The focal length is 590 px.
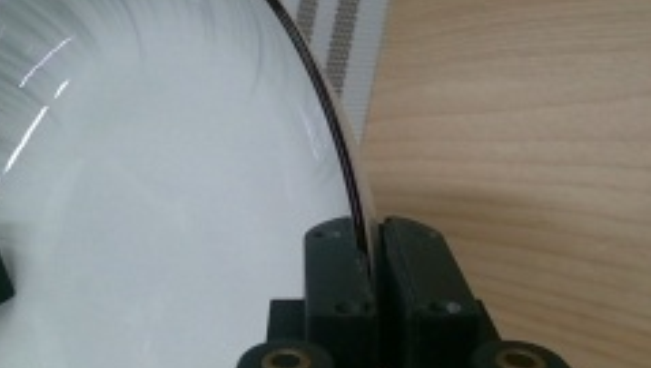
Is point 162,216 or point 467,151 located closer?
point 162,216

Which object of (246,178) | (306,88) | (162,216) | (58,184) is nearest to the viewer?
(306,88)

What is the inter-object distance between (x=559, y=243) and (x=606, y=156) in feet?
0.10

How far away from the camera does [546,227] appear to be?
186 millimetres

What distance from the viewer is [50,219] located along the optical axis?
18.9 centimetres

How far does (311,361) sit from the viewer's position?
0.222ft

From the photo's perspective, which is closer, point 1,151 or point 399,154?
point 1,151

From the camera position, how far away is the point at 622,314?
168 mm

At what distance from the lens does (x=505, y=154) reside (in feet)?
0.65

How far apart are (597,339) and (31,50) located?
190mm

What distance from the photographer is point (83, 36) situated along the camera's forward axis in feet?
0.57

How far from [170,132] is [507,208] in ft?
0.36

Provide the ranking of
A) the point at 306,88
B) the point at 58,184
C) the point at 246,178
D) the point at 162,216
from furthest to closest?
1. the point at 58,184
2. the point at 162,216
3. the point at 246,178
4. the point at 306,88

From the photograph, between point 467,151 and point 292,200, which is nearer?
point 292,200

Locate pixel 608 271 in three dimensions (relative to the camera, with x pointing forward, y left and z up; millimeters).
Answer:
(173, -83, -26)

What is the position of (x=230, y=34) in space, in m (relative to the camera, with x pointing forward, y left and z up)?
(0.140, 0.022, 0.034)

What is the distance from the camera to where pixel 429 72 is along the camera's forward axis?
0.22 meters

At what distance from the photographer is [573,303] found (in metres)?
0.18

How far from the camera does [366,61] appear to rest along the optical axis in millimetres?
242

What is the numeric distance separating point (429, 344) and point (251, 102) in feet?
0.27

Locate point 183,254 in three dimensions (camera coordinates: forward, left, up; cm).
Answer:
(16.2, 3.9, -2.0)

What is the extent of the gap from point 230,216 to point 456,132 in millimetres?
98

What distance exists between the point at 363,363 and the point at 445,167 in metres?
0.15
